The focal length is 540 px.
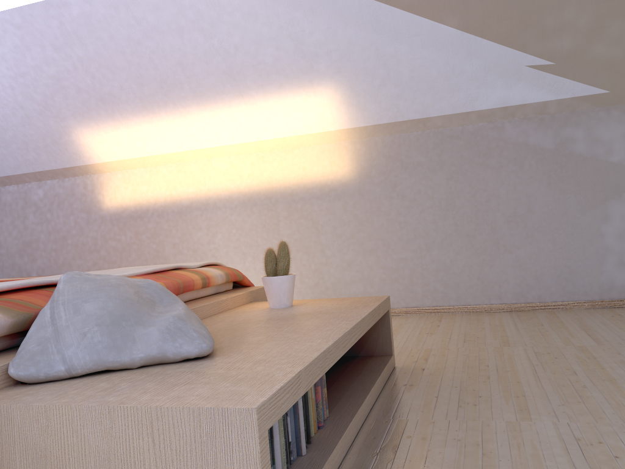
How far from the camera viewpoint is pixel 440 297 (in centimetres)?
364

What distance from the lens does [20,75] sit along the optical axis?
12.6ft

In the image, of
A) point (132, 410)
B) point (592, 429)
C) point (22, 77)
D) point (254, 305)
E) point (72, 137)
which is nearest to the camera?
point (132, 410)

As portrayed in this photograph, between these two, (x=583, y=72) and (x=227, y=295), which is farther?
(x=583, y=72)

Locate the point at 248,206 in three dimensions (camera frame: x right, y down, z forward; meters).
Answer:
(-0.48, -0.21, 4.03)

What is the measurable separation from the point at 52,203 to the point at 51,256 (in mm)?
451

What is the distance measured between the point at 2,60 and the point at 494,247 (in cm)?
360

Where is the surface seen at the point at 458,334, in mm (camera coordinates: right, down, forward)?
(781, 536, 2892)

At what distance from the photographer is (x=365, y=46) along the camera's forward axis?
10.8 feet

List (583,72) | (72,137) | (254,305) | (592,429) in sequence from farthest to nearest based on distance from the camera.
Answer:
(72,137) → (583,72) → (254,305) → (592,429)

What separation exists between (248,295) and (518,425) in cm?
132

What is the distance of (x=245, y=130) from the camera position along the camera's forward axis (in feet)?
12.7

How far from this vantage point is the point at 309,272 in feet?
12.8

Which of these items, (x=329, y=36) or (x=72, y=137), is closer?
(x=329, y=36)

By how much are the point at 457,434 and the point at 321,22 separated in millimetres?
2536

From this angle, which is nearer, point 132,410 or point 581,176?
point 132,410

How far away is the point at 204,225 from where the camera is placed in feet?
13.6

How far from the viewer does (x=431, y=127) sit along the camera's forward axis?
3.62 m

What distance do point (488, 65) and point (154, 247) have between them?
275 cm

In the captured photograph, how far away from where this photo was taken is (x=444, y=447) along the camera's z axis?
4.71ft

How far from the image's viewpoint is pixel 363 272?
379 centimetres

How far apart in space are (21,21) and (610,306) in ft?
13.7

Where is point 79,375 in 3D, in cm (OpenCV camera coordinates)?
(-53, 32, 124)
